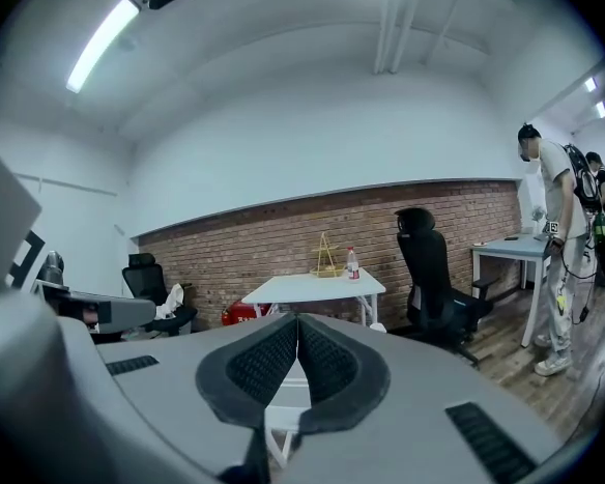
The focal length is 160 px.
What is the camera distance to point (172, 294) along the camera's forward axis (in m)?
1.459

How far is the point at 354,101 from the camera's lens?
1178mm

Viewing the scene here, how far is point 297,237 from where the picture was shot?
1423 mm

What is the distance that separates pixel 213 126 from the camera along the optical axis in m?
1.403

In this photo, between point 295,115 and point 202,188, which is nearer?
point 295,115

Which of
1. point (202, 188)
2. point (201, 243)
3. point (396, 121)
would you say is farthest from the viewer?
point (201, 243)

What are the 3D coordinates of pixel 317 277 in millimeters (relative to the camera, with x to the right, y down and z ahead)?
(117, 275, 1209)

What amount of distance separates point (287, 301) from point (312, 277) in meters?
0.457

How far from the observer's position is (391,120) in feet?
3.738

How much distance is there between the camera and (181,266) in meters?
1.645

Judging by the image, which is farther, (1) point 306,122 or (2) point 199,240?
(2) point 199,240

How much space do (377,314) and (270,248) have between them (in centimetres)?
117.8

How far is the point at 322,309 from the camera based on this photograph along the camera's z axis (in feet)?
4.565

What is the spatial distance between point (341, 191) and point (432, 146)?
1016 mm

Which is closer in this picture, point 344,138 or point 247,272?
point 344,138

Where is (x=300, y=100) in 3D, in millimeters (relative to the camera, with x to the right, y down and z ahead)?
(-5, -1422, 1251)

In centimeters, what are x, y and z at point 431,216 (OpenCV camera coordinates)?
(74.3, -14.4, 75.9)

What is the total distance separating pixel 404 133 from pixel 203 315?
113.19 inches

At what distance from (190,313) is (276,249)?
117.2 cm

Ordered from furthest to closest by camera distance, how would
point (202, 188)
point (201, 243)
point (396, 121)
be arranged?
point (201, 243), point (202, 188), point (396, 121)

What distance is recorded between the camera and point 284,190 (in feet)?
4.258

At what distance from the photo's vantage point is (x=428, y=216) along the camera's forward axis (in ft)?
2.505

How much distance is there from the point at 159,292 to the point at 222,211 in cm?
126.2
